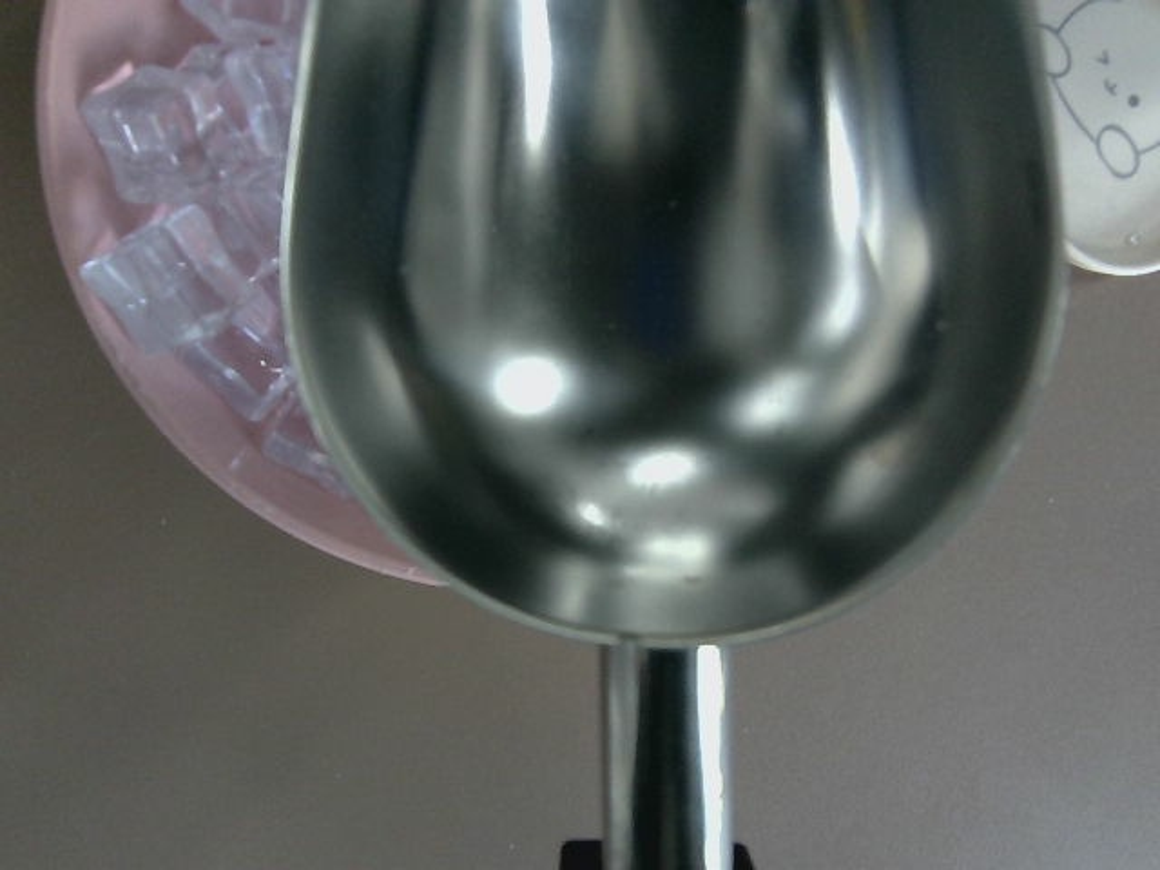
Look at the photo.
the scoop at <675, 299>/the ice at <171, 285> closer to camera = The scoop.
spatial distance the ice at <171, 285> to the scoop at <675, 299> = 0.131 meters.
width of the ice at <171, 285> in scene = 0.028 meters.
